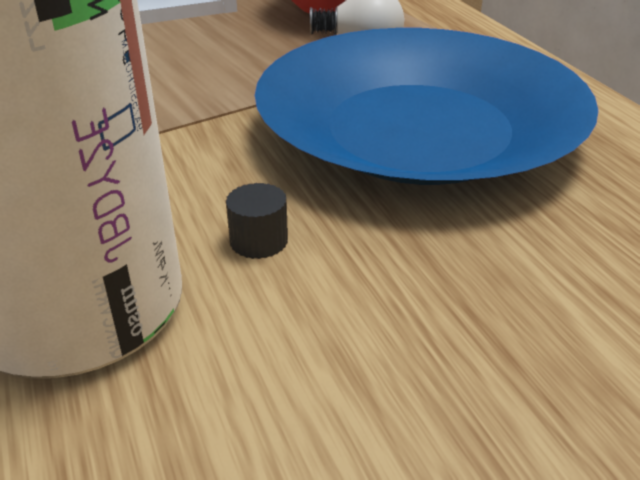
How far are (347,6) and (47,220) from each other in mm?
238

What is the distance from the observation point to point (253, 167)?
11.31 inches

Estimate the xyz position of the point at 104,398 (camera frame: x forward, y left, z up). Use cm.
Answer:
(19.3, 5.8, -4.3)

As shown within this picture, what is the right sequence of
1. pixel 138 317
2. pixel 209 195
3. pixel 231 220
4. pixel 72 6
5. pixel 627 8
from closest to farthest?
1. pixel 72 6
2. pixel 138 317
3. pixel 231 220
4. pixel 209 195
5. pixel 627 8

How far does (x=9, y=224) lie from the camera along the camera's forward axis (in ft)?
0.533

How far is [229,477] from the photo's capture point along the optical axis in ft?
0.568

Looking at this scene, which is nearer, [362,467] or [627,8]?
[362,467]

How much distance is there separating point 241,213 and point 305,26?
209 millimetres

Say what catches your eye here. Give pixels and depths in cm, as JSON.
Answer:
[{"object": "cap", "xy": [257, 220], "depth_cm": 23.1}, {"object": "bulb", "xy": [358, 16], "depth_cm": 35.4}]

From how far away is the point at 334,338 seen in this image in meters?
0.211

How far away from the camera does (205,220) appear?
258mm

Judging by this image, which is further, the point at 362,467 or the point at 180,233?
the point at 180,233

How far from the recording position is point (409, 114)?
1.031ft

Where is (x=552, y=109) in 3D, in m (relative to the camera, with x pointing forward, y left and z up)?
(0.298, -0.097, 0.055)

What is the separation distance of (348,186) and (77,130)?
0.135 m

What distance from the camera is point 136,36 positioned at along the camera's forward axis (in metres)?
0.167

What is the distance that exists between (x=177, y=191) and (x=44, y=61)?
0.425ft

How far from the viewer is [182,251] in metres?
0.244
